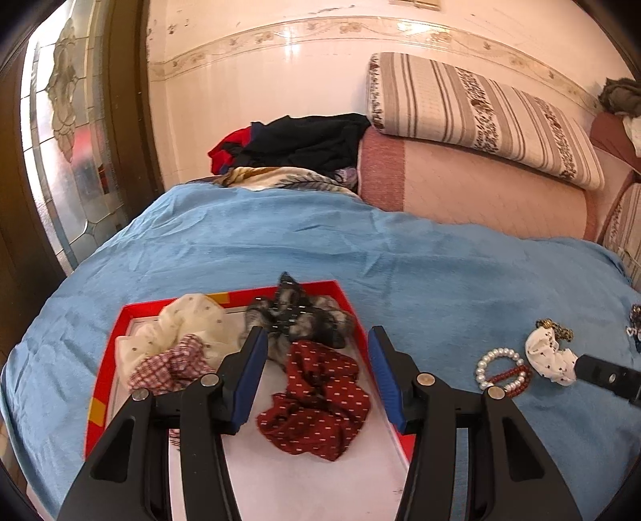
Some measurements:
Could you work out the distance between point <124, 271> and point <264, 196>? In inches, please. 13.0
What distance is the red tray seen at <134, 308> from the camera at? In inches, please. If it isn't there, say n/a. 9.2
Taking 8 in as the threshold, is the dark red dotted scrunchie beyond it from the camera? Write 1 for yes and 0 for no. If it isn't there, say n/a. 0
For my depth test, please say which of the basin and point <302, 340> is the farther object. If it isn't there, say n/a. n/a
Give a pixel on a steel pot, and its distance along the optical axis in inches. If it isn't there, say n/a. n/a
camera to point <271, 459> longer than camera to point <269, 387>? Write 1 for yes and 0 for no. 0
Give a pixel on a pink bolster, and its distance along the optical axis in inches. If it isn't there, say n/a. <480, 188>, 18.7 in
